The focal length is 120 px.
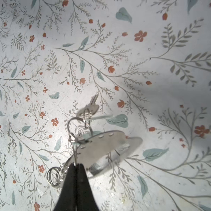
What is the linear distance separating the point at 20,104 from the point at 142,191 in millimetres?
285

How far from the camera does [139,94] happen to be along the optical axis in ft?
0.63

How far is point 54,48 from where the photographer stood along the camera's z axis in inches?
9.11

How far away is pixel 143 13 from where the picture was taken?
7.77 inches

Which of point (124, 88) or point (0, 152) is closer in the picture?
point (124, 88)

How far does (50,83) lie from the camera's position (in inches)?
9.00

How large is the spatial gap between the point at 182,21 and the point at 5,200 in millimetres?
469

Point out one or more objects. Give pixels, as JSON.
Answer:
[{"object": "keyring", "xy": [98, 146]}]

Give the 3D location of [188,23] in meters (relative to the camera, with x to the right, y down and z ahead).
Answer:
(0.105, -0.102, 0.185)

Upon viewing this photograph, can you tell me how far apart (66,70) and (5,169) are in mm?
273

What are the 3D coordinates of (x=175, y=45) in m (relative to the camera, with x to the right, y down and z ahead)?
(0.091, -0.076, 0.186)

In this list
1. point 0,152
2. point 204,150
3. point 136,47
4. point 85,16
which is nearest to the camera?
point 204,150

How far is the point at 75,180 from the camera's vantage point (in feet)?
0.24

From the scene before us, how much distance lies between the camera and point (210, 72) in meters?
0.18

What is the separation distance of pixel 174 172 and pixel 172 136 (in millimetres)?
43

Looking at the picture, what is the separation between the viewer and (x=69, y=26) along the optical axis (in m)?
0.23

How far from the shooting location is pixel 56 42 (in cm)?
23.1
